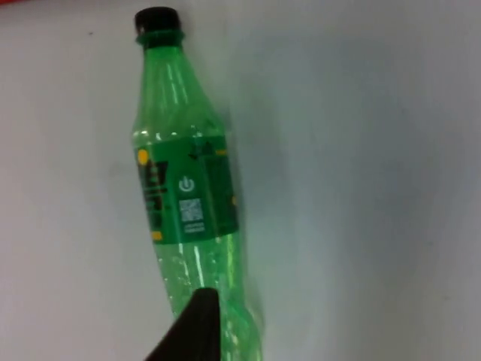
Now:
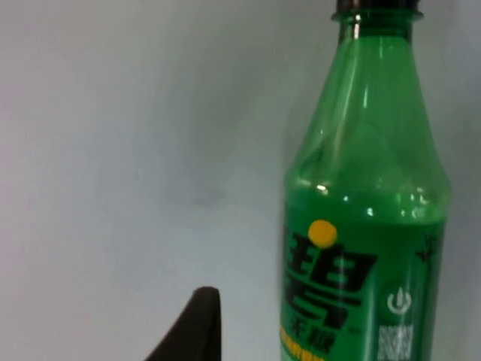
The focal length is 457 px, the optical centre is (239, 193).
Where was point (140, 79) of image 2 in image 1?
[60, 101]
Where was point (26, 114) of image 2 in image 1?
out of view
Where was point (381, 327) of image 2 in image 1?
[180, 201]
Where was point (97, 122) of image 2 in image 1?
[40, 132]
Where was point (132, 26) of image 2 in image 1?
[52, 72]
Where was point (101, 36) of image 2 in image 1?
[36, 82]
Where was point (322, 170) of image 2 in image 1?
[142, 123]
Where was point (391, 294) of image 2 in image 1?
[180, 180]
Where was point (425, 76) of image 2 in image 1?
[224, 67]
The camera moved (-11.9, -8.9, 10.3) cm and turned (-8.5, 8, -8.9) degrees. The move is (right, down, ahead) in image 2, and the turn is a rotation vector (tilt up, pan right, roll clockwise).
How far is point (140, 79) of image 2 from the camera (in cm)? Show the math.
In image 1: (60, 101)
Lens distortion: small
With the camera's turn undone = (60, 101) rotated by (8.5, -8, 8.9) degrees = (-5, -17)
Parallax in x = -5 − 140 = -145 px
Pixels from centre = -5 − 239 = -244 px
Depth = (focal length × move right − pixels from centre × move ahead) ÷ parallax = (457 × (-11.9) − (-244) × 10.3) ÷ (-145) = (-5438.3 − (-2513.2)) ÷ (-145) = -2925.1 ÷ (-145) = 20.2 cm
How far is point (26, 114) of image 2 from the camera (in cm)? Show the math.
In image 1: out of view, so can't triangulate
Estimated depth ≈ 21.1 cm
